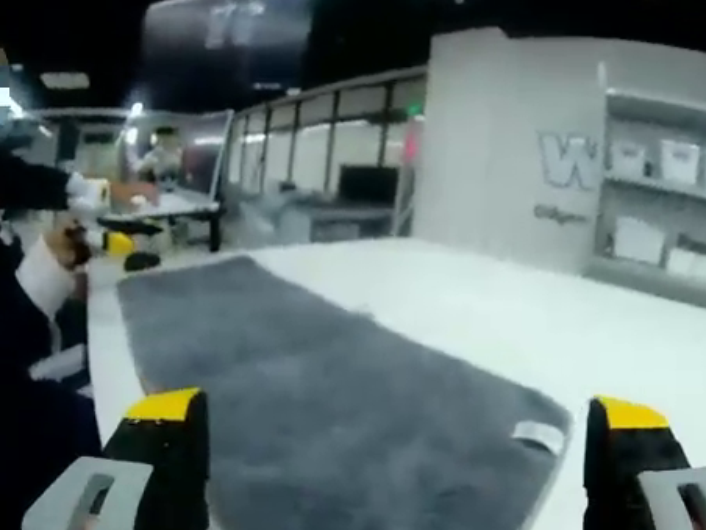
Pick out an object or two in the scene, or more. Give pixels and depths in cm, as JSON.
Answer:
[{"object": "small white sewn label", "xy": [541, 436], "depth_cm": 24.5}]

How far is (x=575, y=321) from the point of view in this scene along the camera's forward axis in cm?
53.7

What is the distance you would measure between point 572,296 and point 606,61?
257.6 centimetres

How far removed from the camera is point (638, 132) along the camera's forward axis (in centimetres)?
167.2

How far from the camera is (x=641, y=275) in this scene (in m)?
1.526

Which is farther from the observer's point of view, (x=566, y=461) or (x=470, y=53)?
(x=470, y=53)

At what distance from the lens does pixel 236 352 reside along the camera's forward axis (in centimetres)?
37.5

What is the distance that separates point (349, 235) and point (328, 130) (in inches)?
92.67

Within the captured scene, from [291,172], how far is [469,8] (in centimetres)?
355.5

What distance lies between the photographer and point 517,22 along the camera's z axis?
84.96 inches

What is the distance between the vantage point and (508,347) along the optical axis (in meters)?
0.437

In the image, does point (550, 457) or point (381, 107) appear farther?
point (381, 107)

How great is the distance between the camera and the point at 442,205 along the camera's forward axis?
3061mm

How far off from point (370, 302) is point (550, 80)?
2.814 m

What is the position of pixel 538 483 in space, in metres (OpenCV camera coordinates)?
(0.140, 0.179, 0.191)

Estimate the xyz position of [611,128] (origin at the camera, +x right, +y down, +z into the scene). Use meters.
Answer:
(1.986, -1.051, 1.833)

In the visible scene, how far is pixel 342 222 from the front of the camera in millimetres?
2764

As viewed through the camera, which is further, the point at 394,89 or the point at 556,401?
the point at 394,89
